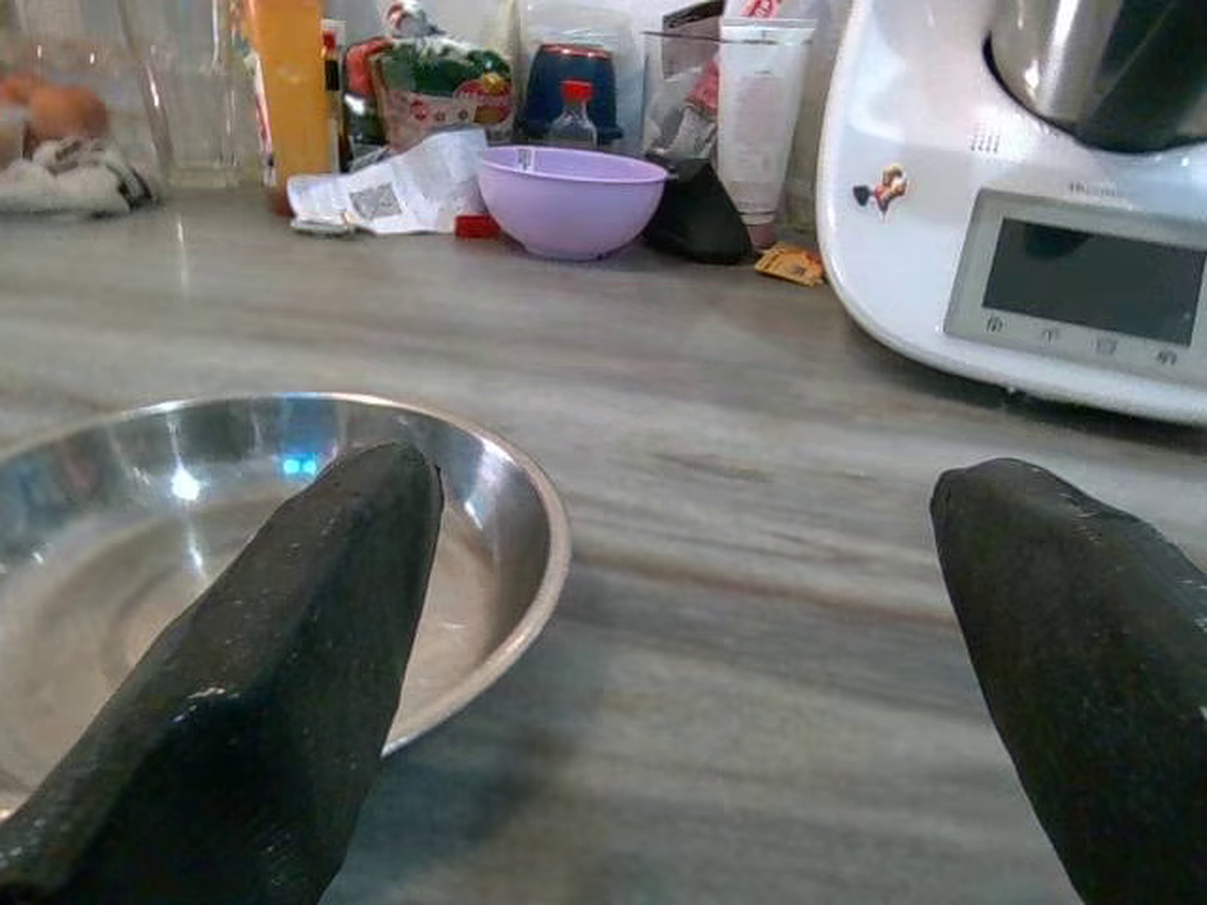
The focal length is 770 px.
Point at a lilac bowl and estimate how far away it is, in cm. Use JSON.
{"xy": [576, 206], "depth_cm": 51.4}
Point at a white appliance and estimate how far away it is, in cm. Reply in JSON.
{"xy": [1015, 255], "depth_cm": 37.8}
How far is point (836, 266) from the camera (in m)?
0.399
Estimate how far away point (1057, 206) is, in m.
0.380
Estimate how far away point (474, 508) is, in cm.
21.9
